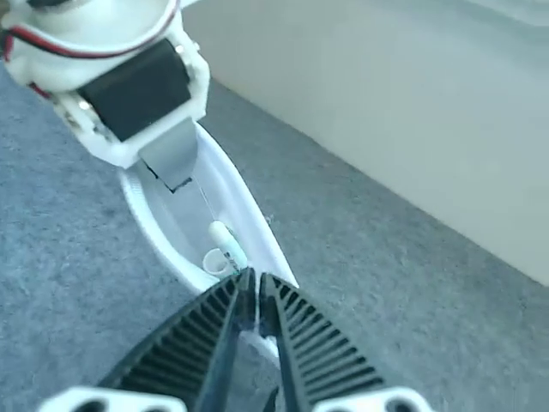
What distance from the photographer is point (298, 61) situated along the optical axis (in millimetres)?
554

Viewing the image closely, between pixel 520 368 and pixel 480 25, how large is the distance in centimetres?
33.0

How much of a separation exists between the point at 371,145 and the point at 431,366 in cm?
29.8

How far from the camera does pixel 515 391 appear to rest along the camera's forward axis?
12.86 inches

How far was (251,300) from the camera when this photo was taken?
0.119 meters

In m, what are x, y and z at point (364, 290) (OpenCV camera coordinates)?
(0.077, 0.081, 0.372)

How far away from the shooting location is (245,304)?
0.381 ft

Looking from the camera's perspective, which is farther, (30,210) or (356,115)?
(356,115)

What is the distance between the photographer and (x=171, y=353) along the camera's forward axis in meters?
0.087

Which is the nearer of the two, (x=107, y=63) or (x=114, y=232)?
(x=107, y=63)

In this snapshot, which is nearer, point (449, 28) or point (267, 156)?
point (449, 28)

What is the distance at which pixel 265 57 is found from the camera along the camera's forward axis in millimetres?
589

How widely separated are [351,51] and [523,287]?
13.55 inches

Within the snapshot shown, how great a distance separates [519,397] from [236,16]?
1.948 ft

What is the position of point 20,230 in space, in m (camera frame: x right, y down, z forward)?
(-0.228, 0.021, 0.335)

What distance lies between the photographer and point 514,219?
17.54 inches

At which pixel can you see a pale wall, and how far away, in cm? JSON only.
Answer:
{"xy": [413, 103], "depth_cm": 46.8}

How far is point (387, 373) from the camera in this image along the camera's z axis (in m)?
0.083
